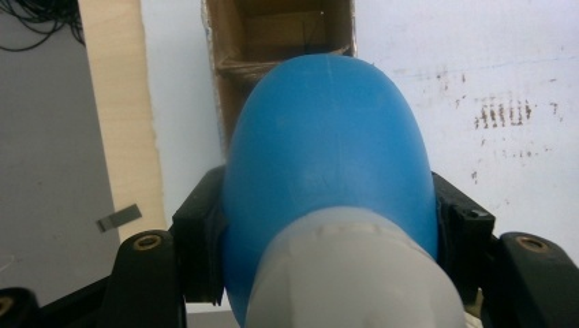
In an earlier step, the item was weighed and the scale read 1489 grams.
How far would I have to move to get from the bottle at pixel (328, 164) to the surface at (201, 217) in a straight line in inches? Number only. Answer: 1.4
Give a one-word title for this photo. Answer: Grasped
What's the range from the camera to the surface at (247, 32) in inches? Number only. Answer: 14.5
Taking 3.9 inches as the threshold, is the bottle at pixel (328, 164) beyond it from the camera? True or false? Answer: False.
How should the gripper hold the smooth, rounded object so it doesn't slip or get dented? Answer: Firmly but gently, from both sides.
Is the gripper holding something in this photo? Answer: Yes, the gripper is holding an object between its jaws.
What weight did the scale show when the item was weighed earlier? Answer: The scale showed 1489 grams.
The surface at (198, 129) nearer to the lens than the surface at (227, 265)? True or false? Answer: False.
